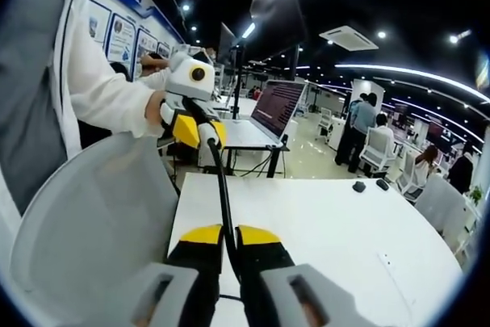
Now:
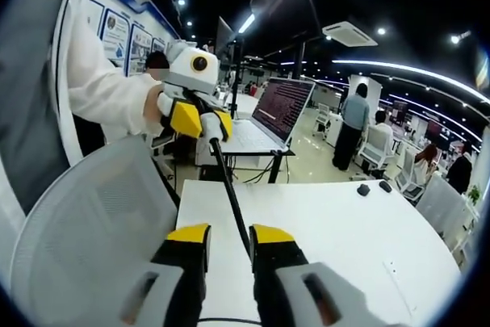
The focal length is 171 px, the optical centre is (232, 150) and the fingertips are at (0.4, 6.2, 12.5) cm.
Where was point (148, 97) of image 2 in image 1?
[149, 101]
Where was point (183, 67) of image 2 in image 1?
[183, 77]
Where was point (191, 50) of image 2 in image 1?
[190, 61]
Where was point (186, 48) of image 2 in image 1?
[186, 58]
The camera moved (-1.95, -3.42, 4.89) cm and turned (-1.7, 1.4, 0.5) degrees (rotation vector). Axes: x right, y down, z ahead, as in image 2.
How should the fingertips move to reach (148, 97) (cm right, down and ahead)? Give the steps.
Match in image 1: (149, 101)
Lens distortion: too large to triangulate
Estimated depth ≈ 27.2 cm
Right of the camera ≈ -15.3 cm
Down from the camera ≈ -9.6 cm
Offset = (right, down, depth) - fingertips = (-15.3, -9.6, 27.2) - (0.4, 6.2, 12.5) = (-15.7, -15.8, 14.7) cm
If I closed now, would that point be between the fingertips? no
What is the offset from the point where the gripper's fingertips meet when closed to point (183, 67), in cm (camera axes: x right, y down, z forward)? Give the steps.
Match in image 1: (183, 77)
Lens distortion: too large to triangulate
Estimated depth ≈ 21.9 cm
Right of the camera ≈ -7.1 cm
Down from the camera ≈ -12.0 cm
Offset = (right, down, depth) - fingertips = (-7.1, -12.0, 21.9) - (0.4, 6.2, 12.5) = (-7.5, -18.2, 9.4) cm
If I closed now, would that point be between the fingertips? no
